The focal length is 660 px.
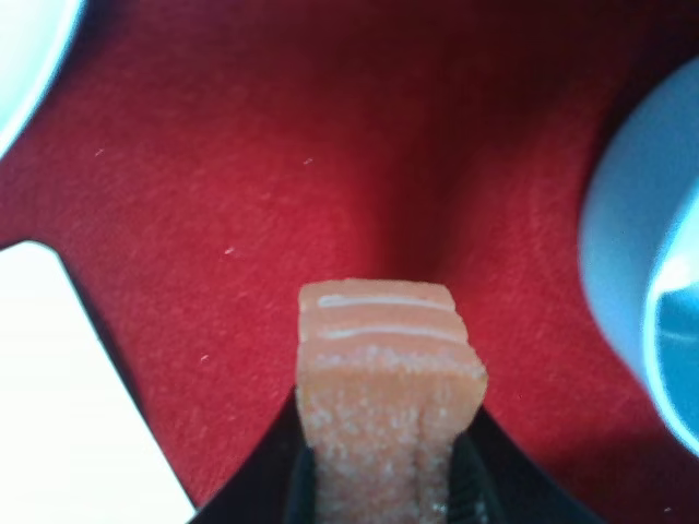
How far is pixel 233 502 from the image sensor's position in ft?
0.28

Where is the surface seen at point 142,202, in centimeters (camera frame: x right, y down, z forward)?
(-5.7, -1.7, 17.9)

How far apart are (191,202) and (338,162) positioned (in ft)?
0.14

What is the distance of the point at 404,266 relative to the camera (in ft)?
0.64

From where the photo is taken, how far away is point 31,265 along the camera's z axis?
179 mm

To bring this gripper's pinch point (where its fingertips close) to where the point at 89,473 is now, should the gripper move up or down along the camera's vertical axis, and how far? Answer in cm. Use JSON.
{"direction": "down", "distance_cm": 3.2}

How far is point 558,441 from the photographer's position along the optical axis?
23.0 cm

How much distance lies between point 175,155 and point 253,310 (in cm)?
5.0

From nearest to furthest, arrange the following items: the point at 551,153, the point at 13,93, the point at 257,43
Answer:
1. the point at 13,93
2. the point at 257,43
3. the point at 551,153

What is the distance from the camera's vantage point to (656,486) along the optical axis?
9.65 inches

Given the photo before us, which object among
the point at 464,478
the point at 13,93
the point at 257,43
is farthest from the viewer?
the point at 257,43

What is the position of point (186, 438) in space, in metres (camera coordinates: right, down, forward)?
(-0.053, 0.054, 0.209)

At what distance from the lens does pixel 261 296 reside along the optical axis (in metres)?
0.19

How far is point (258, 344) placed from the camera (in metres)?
0.20

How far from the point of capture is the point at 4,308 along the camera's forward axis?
0.18 metres

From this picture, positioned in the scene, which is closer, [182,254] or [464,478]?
[464,478]

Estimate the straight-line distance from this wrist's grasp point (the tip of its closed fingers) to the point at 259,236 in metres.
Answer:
0.08

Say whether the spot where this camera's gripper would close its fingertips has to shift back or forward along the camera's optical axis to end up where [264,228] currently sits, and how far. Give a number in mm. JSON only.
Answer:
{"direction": "forward", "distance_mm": 63}

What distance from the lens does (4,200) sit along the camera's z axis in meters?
0.17

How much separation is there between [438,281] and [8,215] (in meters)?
0.12

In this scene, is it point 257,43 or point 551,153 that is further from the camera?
point 551,153

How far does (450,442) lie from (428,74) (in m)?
0.11

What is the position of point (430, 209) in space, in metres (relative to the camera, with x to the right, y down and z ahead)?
(0.022, -0.016, 0.191)

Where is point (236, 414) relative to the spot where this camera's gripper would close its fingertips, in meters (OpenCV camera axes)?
(-0.041, 0.016, 0.085)

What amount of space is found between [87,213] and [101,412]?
0.06 m

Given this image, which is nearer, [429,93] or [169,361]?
[429,93]

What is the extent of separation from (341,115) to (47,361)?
10.6cm
